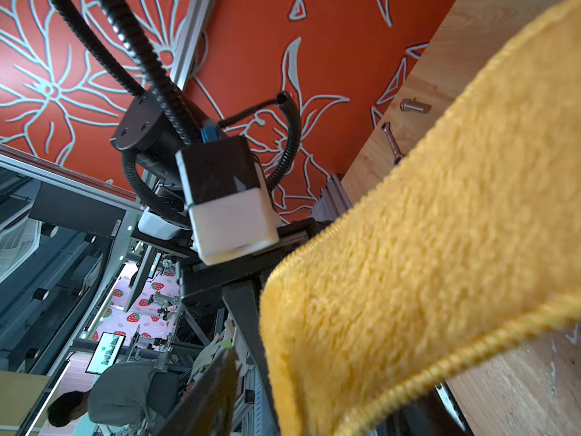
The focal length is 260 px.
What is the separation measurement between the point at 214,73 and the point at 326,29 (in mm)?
255

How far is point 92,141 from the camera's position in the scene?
2.033 feet

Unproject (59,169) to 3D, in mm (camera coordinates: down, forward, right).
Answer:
(-107, 642, -533)

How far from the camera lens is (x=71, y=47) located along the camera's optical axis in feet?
1.726

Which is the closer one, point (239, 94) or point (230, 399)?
point (230, 399)

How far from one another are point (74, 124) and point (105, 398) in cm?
223.6

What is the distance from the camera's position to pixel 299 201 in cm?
74.5

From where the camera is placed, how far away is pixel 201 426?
0.064 meters

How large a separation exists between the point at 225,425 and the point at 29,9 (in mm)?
735

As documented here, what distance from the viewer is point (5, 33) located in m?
0.508

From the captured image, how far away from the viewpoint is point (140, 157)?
190mm

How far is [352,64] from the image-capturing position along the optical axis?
1.885ft

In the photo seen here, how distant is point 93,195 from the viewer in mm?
653

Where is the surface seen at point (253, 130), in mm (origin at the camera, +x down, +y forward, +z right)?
(-199, 634, -86)

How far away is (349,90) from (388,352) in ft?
2.088

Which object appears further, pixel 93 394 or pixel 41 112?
pixel 93 394

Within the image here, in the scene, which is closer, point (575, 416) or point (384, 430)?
point (384, 430)
